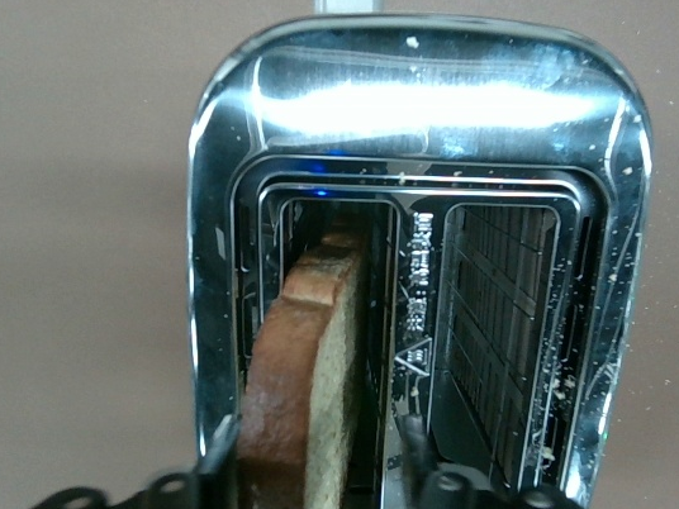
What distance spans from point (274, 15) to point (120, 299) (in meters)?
0.219

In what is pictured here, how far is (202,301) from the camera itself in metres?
0.161

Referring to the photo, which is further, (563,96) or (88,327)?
(88,327)

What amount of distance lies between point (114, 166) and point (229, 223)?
214 mm

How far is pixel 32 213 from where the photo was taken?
1.103 feet

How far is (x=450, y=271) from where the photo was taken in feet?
0.605

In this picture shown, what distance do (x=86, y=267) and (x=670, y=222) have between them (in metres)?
0.416

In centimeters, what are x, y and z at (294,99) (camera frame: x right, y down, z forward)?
(-1.3, -4.5, 14.3)

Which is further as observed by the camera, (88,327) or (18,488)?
(18,488)

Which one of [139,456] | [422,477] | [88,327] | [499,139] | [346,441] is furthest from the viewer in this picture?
[139,456]

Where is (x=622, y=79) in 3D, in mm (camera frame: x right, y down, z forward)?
(86, -53, 145)

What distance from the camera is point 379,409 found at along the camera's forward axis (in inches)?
6.93

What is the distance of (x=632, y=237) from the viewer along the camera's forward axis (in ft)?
0.512

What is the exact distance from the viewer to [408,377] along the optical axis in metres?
0.168

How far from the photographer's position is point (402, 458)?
171 millimetres

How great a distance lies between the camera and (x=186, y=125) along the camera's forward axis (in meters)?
0.322

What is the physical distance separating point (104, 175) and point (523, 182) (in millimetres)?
280

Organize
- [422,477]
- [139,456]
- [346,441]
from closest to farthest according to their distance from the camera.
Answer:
[422,477], [346,441], [139,456]

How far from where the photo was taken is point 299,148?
147 millimetres

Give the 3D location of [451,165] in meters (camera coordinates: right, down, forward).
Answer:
(0.034, -0.027, 0.148)

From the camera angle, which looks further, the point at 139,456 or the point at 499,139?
the point at 139,456

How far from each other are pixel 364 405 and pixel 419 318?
1.93 inches

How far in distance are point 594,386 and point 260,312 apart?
119mm
